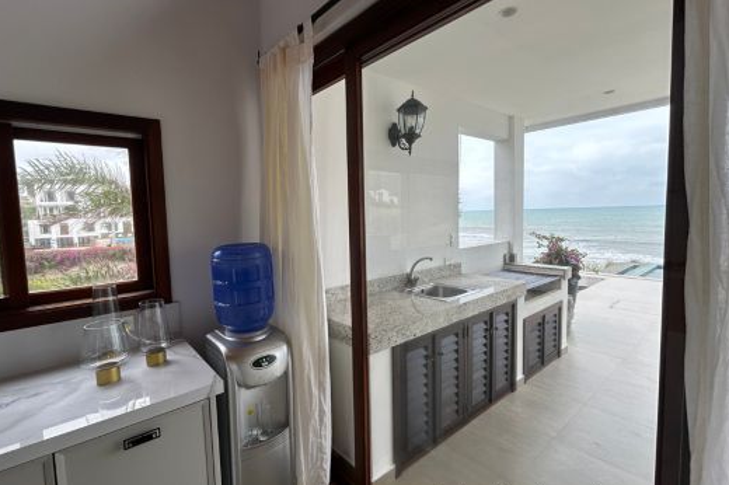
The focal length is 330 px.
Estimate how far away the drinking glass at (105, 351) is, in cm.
137.0
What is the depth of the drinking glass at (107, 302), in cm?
143.6
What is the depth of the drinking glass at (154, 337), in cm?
151.9
